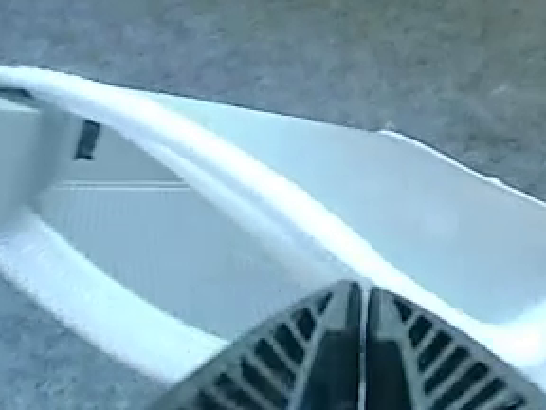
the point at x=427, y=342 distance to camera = 0.114 m.
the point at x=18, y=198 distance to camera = 0.180 m.
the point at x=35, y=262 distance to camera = 0.180 m.
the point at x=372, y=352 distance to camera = 0.121 m.
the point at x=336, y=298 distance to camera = 0.128 m.
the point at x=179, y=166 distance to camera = 0.161 m.
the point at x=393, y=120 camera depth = 0.415 m.
